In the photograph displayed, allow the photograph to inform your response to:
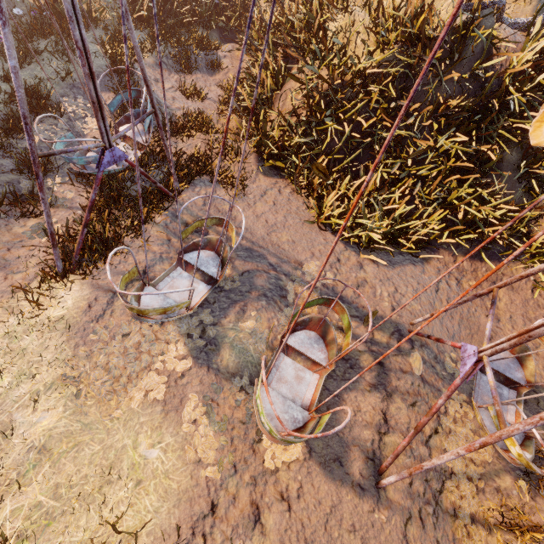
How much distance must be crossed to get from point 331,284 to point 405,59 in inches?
232

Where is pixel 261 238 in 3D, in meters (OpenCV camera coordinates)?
(-0.25, -0.80, 6.48)

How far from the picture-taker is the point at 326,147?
800cm

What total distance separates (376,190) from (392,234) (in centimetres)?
157

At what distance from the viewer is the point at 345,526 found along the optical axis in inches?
143

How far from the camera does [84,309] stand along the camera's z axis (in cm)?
444

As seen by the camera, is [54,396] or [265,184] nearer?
[54,396]

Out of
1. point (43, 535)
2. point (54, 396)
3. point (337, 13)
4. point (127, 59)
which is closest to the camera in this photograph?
point (127, 59)

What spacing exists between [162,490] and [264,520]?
135 cm

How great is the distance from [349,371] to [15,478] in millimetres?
4913

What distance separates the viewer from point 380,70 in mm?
7039

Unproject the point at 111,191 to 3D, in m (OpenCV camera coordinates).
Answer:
(-3.63, -1.82, 6.16)

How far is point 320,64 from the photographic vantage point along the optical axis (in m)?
7.54

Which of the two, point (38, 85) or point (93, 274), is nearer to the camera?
point (93, 274)

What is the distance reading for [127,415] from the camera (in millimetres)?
4004

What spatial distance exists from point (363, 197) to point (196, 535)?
288 inches

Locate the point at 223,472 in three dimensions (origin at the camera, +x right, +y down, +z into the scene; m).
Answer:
(-0.65, 2.69, 3.65)

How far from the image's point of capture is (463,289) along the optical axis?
23.2 ft

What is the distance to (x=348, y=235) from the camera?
6375mm

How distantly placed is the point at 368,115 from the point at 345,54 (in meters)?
1.93

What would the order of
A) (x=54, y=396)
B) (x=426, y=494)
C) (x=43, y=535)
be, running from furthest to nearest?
1. (x=426, y=494)
2. (x=54, y=396)
3. (x=43, y=535)

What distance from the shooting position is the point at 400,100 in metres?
6.69

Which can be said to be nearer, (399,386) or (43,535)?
(43,535)
